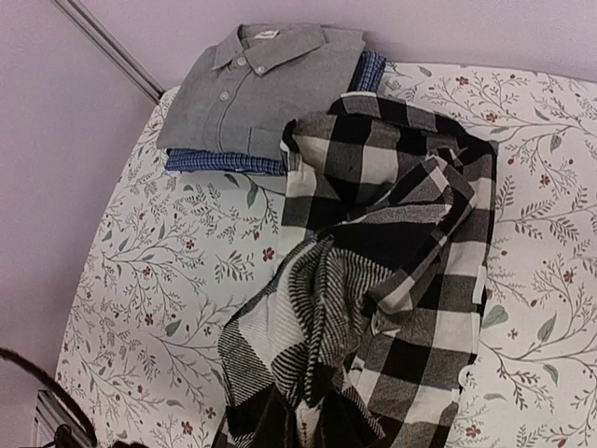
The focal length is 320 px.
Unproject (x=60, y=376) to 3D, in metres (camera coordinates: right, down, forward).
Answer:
(-0.459, 0.295, 0.438)

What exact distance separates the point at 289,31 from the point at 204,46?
231 mm

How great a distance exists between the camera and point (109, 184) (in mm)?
604

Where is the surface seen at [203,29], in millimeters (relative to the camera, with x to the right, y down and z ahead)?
(-170, -339, 472)

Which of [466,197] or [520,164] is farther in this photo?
[520,164]

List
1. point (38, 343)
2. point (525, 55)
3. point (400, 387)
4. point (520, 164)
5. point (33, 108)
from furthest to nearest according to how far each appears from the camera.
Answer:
point (38, 343)
point (33, 108)
point (525, 55)
point (520, 164)
point (400, 387)

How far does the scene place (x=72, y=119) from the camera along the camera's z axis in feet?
1.643

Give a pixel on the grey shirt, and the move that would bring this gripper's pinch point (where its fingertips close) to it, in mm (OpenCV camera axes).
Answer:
(260, 89), offset (-47, -207, 255)

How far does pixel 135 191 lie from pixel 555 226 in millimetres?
637

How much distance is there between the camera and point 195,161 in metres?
0.402

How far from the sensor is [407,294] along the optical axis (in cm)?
27.6

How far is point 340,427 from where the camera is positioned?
2.46 inches

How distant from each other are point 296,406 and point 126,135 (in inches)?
28.58

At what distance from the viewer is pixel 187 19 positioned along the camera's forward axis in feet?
1.485

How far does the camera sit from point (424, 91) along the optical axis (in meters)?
0.391

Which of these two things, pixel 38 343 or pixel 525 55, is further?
pixel 38 343

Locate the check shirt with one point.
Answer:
(373, 280)

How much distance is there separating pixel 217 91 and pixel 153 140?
277 millimetres

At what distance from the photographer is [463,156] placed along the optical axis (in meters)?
0.315
